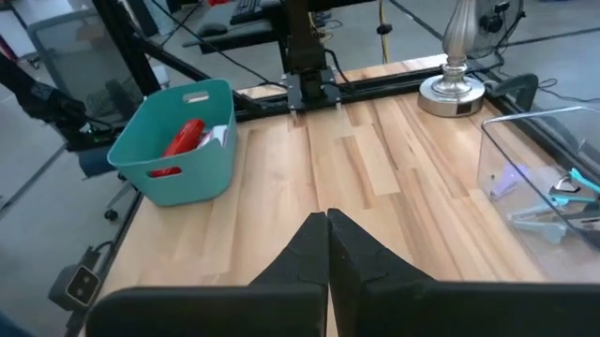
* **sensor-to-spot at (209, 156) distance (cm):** 49
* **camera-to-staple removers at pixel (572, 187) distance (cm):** 44
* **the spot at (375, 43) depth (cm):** 323
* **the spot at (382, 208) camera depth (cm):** 47
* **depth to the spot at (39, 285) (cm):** 157
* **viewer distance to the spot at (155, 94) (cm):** 65
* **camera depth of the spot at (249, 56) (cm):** 315
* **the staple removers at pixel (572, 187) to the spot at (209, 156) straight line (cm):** 55
